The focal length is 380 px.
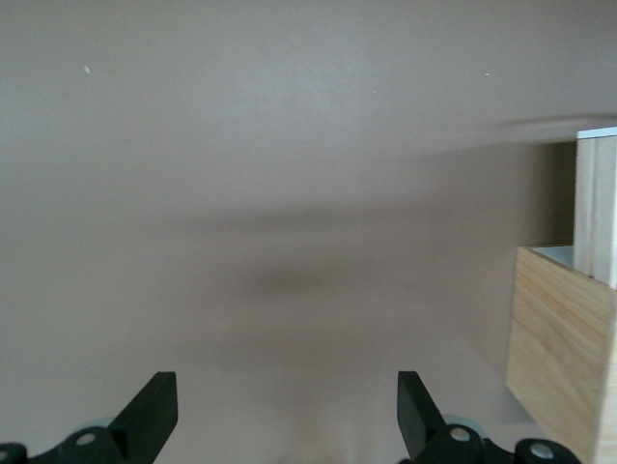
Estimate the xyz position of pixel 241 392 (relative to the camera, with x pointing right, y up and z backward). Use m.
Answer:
(-0.118, -0.285, -0.658)

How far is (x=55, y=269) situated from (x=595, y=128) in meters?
0.86

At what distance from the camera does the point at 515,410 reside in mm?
668

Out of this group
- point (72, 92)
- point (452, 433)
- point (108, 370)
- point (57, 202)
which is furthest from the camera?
point (108, 370)

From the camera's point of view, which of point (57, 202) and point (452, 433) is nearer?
point (452, 433)

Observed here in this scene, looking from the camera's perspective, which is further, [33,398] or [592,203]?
[33,398]

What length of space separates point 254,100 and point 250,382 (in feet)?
1.53

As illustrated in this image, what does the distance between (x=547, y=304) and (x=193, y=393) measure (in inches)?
23.27

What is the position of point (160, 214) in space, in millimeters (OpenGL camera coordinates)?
(-228, 27, -578)

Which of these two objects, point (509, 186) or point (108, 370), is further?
point (108, 370)

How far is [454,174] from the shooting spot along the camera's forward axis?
563 millimetres

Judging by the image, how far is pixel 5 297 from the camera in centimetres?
61.2

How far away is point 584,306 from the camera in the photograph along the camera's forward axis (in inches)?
17.72

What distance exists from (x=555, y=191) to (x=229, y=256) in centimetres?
51.8

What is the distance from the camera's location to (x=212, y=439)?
685 mm

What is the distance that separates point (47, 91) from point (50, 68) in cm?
3.2

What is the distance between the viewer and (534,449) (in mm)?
94

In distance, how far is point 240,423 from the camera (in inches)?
26.62

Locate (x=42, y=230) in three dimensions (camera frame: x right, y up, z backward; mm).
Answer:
(-415, 2, -584)

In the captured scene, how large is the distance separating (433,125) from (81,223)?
1.821 ft

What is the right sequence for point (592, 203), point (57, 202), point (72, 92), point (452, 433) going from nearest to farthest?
point (452, 433), point (592, 203), point (72, 92), point (57, 202)

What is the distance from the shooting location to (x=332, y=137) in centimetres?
55.0

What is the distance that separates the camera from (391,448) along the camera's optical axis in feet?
2.26
